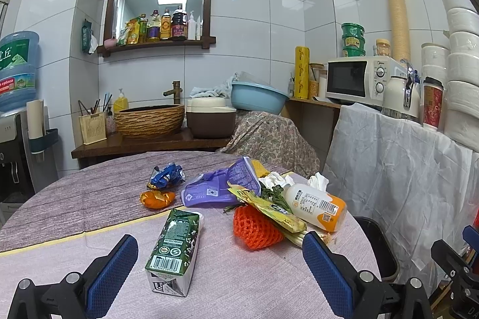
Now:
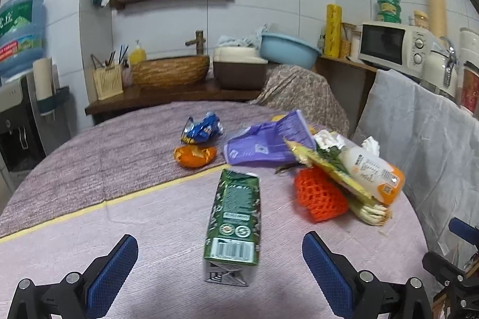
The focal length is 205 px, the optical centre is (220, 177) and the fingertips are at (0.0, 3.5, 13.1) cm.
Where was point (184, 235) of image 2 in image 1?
[141, 259]
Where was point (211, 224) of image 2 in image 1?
[155, 247]
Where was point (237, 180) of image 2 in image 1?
[180, 216]
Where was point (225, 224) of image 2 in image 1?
[163, 246]
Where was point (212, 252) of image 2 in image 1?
[151, 264]
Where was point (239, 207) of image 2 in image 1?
[177, 235]
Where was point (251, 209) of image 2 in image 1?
[186, 237]
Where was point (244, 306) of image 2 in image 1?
[181, 311]
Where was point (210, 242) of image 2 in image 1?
[151, 258]
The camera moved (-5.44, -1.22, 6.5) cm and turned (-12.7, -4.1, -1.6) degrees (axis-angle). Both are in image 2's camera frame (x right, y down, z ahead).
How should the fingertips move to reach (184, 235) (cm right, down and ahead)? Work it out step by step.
In image 1: (141, 259)
Lens distortion: too large to triangulate
Depth: about 22.1 cm
Right of the camera: about -4.1 cm
Down from the camera: about 6.6 cm
From the fingertips = (right, down, depth) - fingertips = (-4.1, 6.6, 22.1) - (0.0, 3.5, 13.1) = (-4.1, 3.1, 9.0) cm
Between the fingers? no
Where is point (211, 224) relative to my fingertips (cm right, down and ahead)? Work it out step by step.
In image 1: (155, 247)
Lens distortion: too large to triangulate
Depth: about 17.7 cm
Right of the camera = (x - centre x) * depth / focal length = (211 - 220) * 17.7 / 205 = -0.8 cm
Down from the camera = (y - centre y) * depth / focal length = (224 - 177) * 17.7 / 205 = 4.1 cm
From the fingertips = (right, down, depth) - fingertips = (-0.8, 4.1, 17.7) - (0.0, 3.5, 13.1) = (-0.8, 0.6, 4.6) cm
Between the fingers? no
